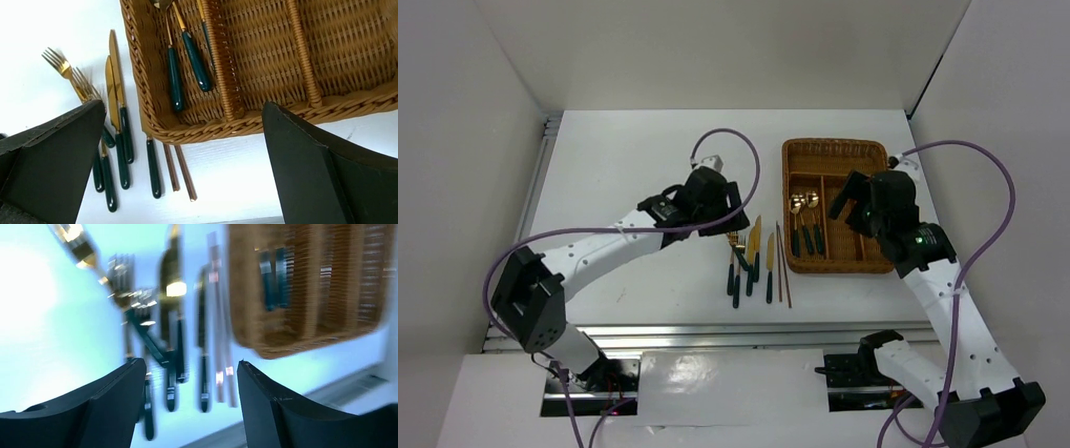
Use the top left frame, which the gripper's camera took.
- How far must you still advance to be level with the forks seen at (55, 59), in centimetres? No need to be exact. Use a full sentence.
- In the gripper's forward direction, the gap from the tips to the forks seen at (55, 59) measures 22 cm.
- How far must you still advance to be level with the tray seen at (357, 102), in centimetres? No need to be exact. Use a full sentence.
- In the gripper's forward direction, the gap from the tips to the tray seen at (357, 102) measures 6 cm.
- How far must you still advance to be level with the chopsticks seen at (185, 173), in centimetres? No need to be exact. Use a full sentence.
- In the gripper's forward direction, the gap from the tips to the chopsticks seen at (185, 173) measures 6 cm.
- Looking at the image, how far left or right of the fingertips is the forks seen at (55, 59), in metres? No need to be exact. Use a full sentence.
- The TCP must translate sideways to align with the forks seen at (55, 59), by 0.22 m to the left.
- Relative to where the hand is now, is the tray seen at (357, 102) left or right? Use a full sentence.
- With respect to the fingers, the tray seen at (357, 102) is located on the right.
